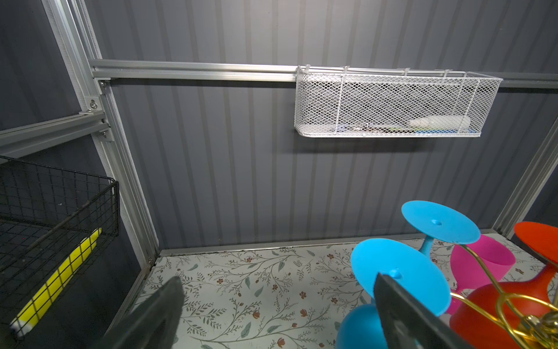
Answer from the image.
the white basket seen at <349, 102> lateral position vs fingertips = right: 13.6 centimeters
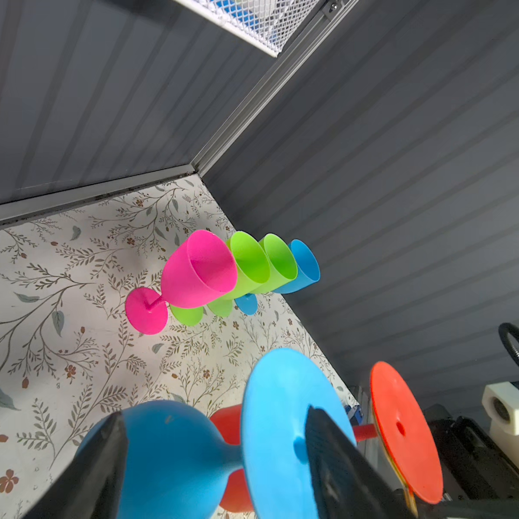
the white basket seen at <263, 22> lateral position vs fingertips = right: 4.1 centimeters
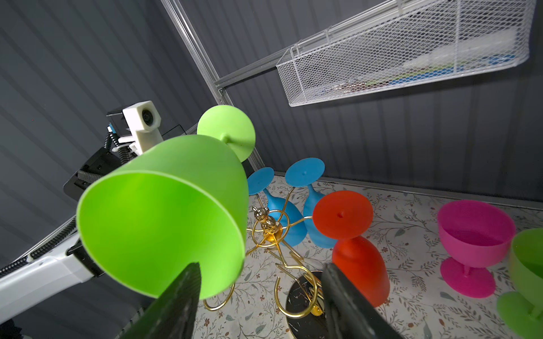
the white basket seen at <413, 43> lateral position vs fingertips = right: 26.7 centimeters
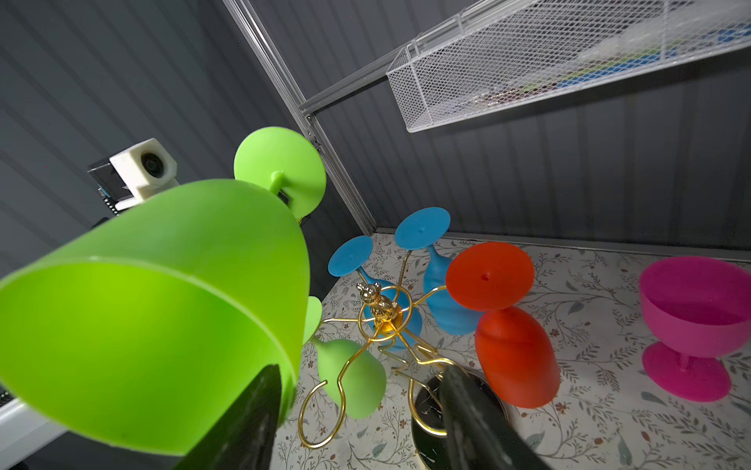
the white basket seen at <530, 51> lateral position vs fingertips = right: 23.2 centimeters
